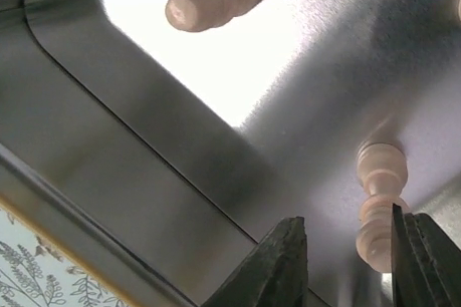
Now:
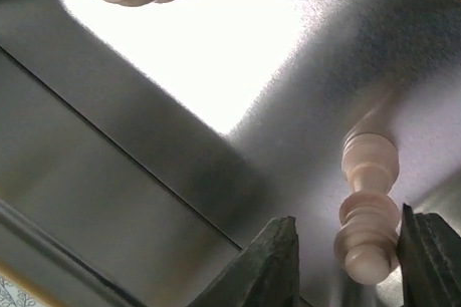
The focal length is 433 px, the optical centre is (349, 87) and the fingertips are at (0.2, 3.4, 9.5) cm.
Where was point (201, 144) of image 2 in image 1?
[224, 148]
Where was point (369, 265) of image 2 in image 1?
[383, 259]
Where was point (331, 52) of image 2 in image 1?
[351, 71]
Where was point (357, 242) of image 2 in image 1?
[375, 238]
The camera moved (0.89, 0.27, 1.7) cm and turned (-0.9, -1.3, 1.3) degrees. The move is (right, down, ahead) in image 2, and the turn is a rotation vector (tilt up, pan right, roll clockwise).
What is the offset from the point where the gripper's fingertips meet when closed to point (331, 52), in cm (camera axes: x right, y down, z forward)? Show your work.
Match in image 1: (351, 71)
Lens distortion: small
With the camera's turn undone = (351, 71) rotated by (0.9, 1.3, -1.3) degrees = (360, 64)
Disparity in x = 360 - 331 = 29 px
Pixels from centre = 360 - 349 = 11 px
Depth = (focal length · move right - pixels from centre · move ahead) / disparity = (433 · 0.89 - 11 · 1.7) / 29 = (385.37 - 18.7) / 29 = 366.67 / 29 = 12.6 cm
Right of the camera = (x - centre x) · depth / focal length = (331 - 349) · 12.6 / 433 = -0.5 cm
Down from the camera = (y - centre y) · depth / focal length = (52 - 87) · 12.6 / 433 = -1.0 cm
Offset = (right, down, depth) - fingertips = (-0.5, -1.0, 12.6) - (0.2, 3.4, 9.5) = (-0.7, -4.4, 3.1) cm
Is that point where the fingertips would close? no
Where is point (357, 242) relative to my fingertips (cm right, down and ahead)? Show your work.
Match in image 1: (375, 238)
Lens distortion: small
With the camera's turn undone = (375, 238) rotated by (0.9, 1.3, -1.3) degrees = (388, 230)
Disparity in x = 388 - 357 = 31 px
Pixels from centre = 388 - 349 = 39 px
Depth = (focal length · move right - pixels from centre · move ahead) / disparity = (433 · 0.89 - 39 · 1.7) / 31 = (385.37 - 66.3) / 31 = 319.07 / 31 = 10.3 cm
Right of the camera = (x - centre x) · depth / focal length = (357 - 349) · 10.3 / 433 = 0.2 cm
Down from the camera = (y - centre y) · depth / focal length = (242 - 87) · 10.3 / 433 = 3.7 cm
Offset = (right, down, depth) - fingertips = (0.2, 3.7, 10.3) - (0.2, 3.4, 9.5) = (0.0, 0.3, 0.8) cm
Is that point where the fingertips would close? maybe
